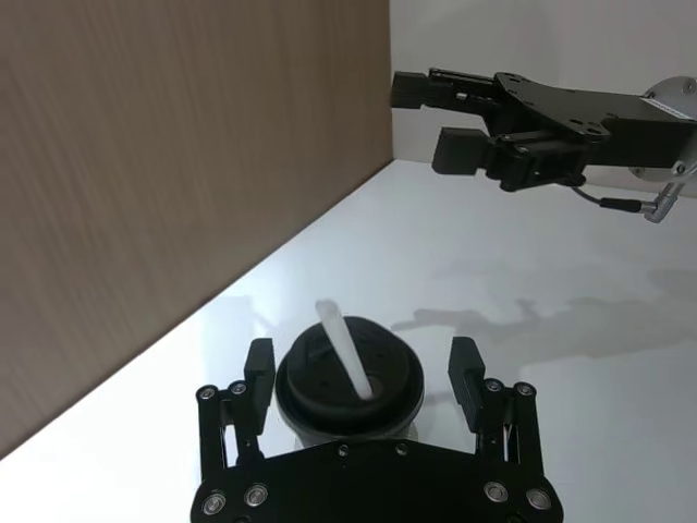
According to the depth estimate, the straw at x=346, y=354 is 9.7 inches from the camera.
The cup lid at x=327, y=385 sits 9.4 inches from the camera.
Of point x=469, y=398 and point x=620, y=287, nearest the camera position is point x=469, y=398.
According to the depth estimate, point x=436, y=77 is 8.7 inches from the camera.
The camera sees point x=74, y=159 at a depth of 12.9 inches.
